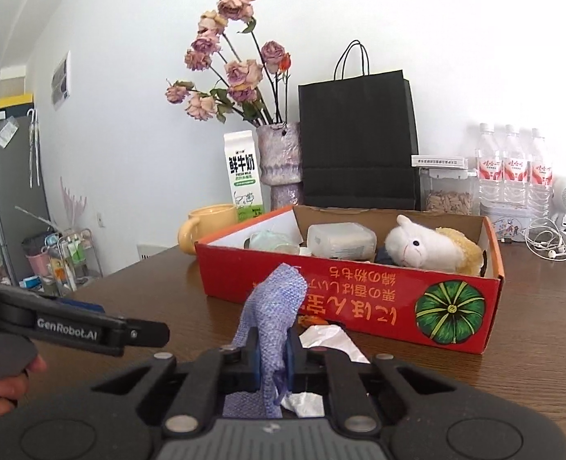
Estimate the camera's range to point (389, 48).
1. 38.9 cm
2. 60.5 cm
2. 60.5 cm
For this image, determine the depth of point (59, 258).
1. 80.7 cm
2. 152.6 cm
2. 152.6 cm
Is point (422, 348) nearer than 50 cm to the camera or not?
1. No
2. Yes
2. Yes
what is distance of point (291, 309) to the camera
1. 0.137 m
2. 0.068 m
1. 0.137 m
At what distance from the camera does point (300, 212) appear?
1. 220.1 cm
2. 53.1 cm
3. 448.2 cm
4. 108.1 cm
2. 53.1 cm
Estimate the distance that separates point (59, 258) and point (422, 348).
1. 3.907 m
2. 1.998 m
2. 1.998 m
